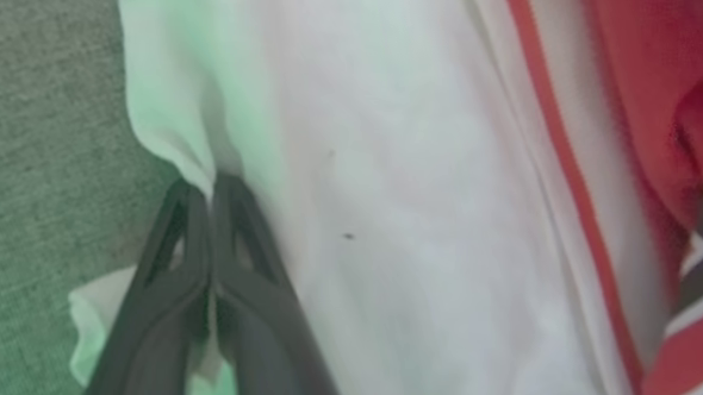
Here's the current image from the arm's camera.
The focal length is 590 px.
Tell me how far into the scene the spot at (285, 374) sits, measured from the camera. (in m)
0.068 m
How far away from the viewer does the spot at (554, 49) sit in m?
0.106 m
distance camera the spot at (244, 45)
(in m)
0.086 m
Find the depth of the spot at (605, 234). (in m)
0.118 m
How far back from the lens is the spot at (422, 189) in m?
0.104 m
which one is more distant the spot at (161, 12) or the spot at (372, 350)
the spot at (372, 350)
